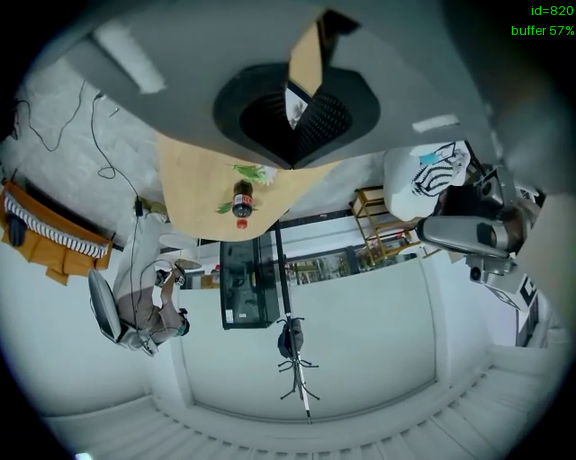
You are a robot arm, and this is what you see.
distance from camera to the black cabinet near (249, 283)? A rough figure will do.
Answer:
103 cm
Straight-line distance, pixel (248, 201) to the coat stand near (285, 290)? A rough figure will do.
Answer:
87 cm
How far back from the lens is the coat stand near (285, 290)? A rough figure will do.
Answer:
105 cm
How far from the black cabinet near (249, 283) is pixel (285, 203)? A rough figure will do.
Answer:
76 cm
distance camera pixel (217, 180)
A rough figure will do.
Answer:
41 cm
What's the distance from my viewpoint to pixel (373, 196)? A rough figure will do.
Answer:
121 cm
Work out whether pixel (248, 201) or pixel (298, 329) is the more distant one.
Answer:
pixel (298, 329)
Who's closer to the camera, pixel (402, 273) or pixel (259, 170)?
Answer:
pixel (259, 170)
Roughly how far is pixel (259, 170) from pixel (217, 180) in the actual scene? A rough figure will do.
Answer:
16 cm
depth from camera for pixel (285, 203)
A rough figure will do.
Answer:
59 cm
